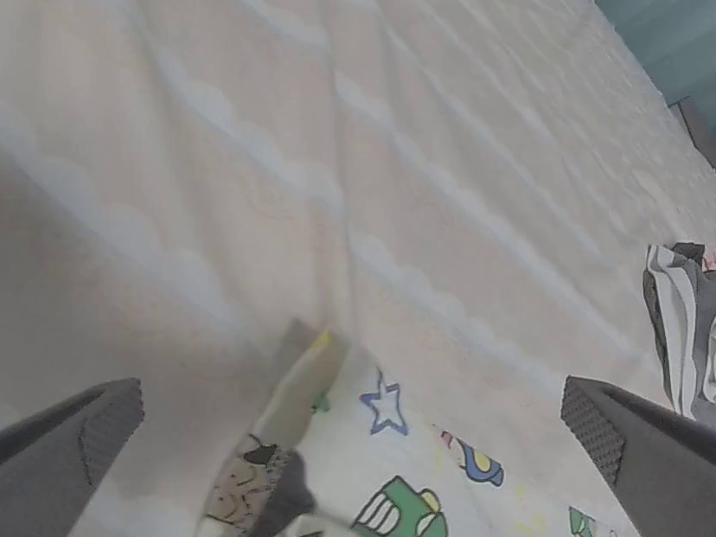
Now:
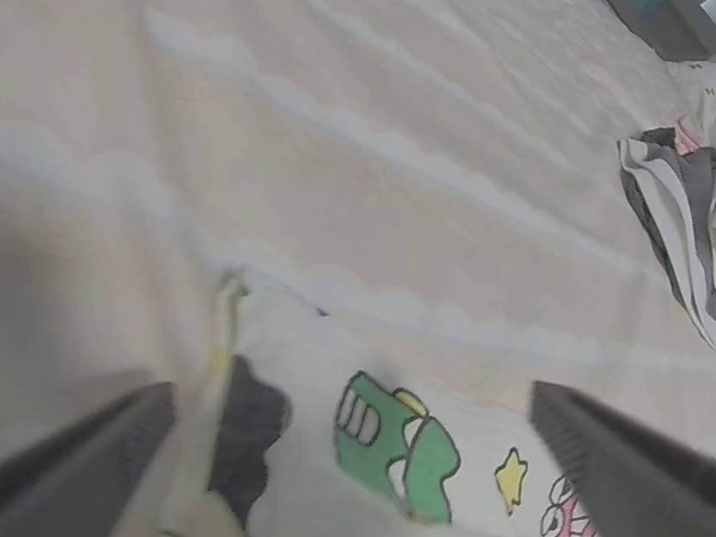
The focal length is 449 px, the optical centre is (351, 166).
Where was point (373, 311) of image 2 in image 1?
[434, 304]
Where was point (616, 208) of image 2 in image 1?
[630, 298]
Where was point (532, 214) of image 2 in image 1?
[556, 279]
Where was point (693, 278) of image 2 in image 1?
[684, 377]
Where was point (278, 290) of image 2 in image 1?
[385, 270]
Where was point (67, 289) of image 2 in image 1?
[273, 232]
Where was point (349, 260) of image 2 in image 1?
[427, 268]
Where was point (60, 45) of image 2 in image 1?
[283, 81]
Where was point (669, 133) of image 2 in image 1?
[699, 249]
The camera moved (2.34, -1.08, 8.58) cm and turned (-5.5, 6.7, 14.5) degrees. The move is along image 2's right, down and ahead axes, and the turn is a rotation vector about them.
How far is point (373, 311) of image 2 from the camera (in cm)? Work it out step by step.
Same point in image 1: (434, 304)
Lens distortion: small
Without the rotation = (434, 304) rotated by (5.5, -6.7, -14.5) degrees = (405, 239)
Shift in y = 239 - 311 = -72 px
Pixels from centre = 239 - 166 = 73 px
Depth = (focal length * move down - pixels from centre * move ahead) / shift = (449 * (-1.08) - 73 * 8.58) / (-72) = (-484.92 - 626.34) / (-72) = -1111.26 / (-72) = 15.4 cm
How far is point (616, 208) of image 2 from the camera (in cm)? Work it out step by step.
Same point in image 1: (630, 298)
Lens distortion: too large to triangulate
Estimated depth ≈ 36.2 cm
